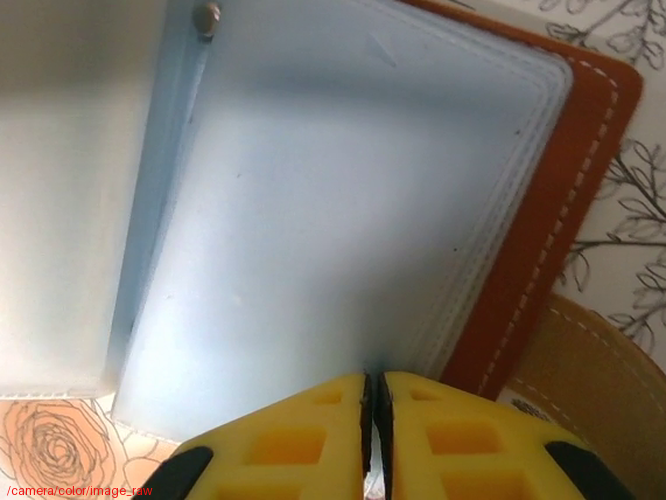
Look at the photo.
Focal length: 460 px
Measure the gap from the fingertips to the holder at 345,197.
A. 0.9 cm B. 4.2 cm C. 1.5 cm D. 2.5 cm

B

